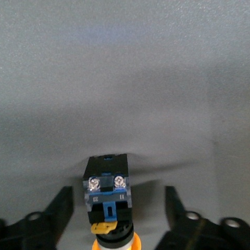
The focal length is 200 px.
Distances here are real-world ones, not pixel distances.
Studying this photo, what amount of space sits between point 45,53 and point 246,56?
0.14m

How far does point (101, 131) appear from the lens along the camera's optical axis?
0.15 m

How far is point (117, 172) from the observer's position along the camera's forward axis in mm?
137

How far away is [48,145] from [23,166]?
0.091 feet

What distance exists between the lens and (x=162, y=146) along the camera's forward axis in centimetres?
16.0

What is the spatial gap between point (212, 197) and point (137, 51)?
140 millimetres

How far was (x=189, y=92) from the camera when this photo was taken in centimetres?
14.9

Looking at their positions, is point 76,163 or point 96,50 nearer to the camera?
point 96,50

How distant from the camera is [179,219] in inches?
4.24

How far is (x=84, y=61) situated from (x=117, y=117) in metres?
0.05

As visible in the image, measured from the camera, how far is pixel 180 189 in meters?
0.17

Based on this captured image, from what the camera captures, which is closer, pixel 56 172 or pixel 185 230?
pixel 185 230

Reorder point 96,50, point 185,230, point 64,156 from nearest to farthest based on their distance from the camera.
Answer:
point 185,230 < point 96,50 < point 64,156

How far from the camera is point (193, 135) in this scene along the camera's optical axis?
0.521ft

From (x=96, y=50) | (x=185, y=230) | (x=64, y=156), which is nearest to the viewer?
(x=185, y=230)

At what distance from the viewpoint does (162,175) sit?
0.17m

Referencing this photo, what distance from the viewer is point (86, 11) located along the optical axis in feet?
0.43

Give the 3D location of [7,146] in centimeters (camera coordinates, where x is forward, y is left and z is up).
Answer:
(15.3, 8.9, -1.6)

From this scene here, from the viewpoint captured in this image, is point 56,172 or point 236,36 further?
point 56,172

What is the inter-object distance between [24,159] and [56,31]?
0.10 metres

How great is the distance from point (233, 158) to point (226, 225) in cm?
8.2

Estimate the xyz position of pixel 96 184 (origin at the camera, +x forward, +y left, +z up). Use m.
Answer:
(0.132, 0.019, -0.039)

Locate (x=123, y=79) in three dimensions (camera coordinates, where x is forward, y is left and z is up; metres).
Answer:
(0.144, 0.001, 0.032)
